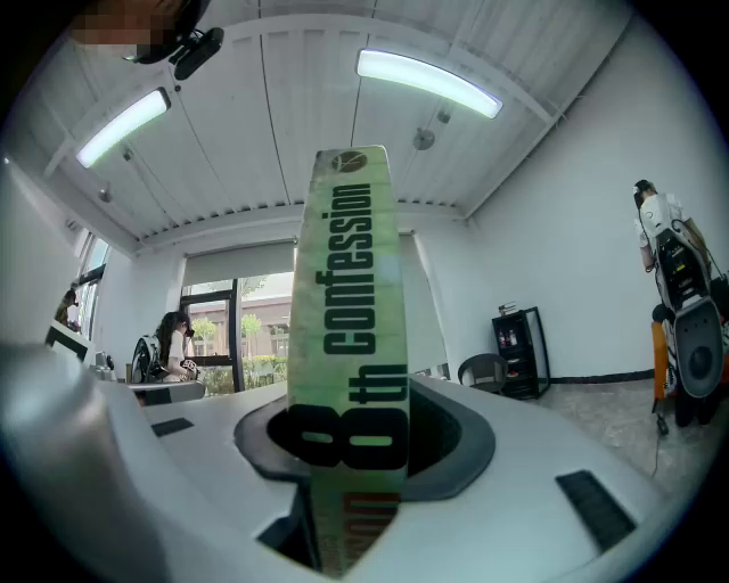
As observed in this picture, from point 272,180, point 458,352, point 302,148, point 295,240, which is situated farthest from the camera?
point 295,240

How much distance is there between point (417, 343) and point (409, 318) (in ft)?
1.092

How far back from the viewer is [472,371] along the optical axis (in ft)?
5.664

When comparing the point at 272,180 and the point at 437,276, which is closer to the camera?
the point at 272,180

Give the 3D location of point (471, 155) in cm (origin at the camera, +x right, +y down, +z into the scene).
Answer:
(131.3, -165.6, 159.1)

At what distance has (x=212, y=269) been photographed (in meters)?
1.934

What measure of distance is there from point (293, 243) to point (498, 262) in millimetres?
2990

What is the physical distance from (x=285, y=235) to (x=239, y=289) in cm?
94.3

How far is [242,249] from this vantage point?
207.7cm

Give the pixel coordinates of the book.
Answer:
[349, 285]

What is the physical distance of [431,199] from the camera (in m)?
2.358

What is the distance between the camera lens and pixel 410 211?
2329mm

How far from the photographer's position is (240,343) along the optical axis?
1815mm

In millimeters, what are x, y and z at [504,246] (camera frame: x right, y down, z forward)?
(2028, -630, 2055)

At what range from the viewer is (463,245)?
8.025 ft

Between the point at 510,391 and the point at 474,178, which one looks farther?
the point at 474,178

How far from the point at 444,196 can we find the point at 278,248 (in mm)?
2551

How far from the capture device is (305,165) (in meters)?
1.552
